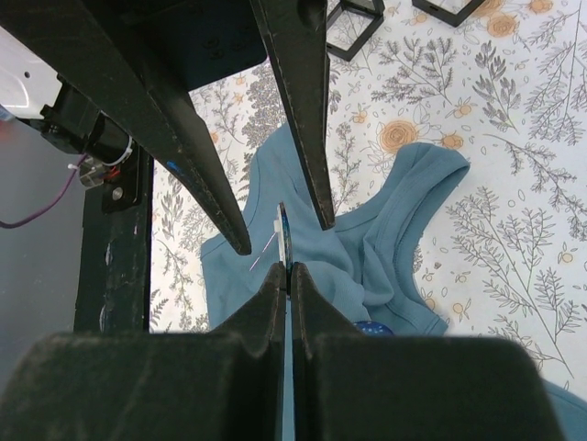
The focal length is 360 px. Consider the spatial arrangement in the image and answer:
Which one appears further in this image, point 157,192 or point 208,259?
point 157,192

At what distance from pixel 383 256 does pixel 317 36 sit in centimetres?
26.2

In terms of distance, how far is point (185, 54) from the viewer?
13.5 cm

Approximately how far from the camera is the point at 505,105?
0.354 metres

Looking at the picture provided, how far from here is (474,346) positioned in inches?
1.31

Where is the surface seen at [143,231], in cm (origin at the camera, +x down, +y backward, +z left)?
(0.9, -49.2, 20.6)

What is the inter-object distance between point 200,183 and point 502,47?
15.42 inches

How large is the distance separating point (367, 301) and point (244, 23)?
0.701 ft

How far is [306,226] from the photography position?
1.208 feet

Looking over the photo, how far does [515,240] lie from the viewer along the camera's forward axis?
0.315 m

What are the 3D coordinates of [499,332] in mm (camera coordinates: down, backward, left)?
(90, -299, -172)

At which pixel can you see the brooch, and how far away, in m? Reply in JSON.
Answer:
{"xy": [283, 236], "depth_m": 0.149}

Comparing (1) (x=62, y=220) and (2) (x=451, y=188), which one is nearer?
(2) (x=451, y=188)

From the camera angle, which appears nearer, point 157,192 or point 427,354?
point 427,354

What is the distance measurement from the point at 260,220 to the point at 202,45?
286 millimetres

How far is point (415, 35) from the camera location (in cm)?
41.8

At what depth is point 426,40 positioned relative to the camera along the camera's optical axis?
1.344 ft

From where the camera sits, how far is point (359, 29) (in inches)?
17.77
